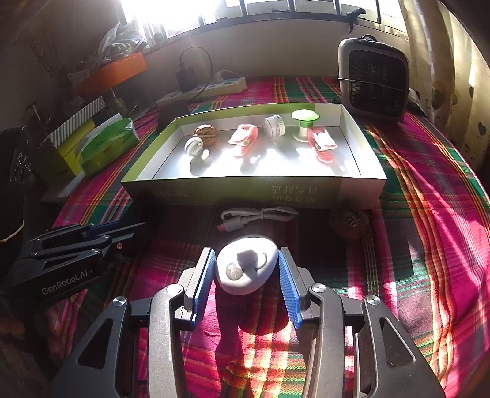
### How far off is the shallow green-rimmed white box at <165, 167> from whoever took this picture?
22.8 cm

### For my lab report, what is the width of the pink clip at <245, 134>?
2.6 cm

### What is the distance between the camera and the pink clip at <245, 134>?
20.1 cm

